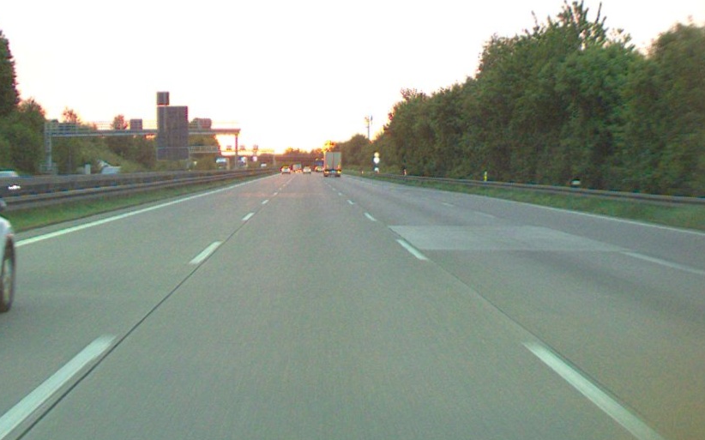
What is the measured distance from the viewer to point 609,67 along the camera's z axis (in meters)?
69.2

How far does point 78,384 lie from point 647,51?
179 feet

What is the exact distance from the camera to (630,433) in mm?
7925

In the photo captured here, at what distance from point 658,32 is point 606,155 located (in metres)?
9.61

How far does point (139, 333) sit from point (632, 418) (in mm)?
5442

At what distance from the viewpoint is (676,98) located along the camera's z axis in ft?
184

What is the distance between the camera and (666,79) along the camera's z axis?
56.8 meters

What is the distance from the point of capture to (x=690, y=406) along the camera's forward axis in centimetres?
894

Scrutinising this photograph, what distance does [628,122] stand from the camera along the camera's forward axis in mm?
64115

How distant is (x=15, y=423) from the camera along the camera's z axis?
8.16m

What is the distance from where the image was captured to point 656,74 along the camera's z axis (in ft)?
186

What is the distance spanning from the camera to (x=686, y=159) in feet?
172

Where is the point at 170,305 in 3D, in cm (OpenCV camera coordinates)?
(-194, 86, 1478)

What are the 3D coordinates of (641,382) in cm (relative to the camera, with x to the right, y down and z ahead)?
(207, 110, 998)

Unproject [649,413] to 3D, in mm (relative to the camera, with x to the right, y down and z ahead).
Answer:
(1832, 1136, 8594)
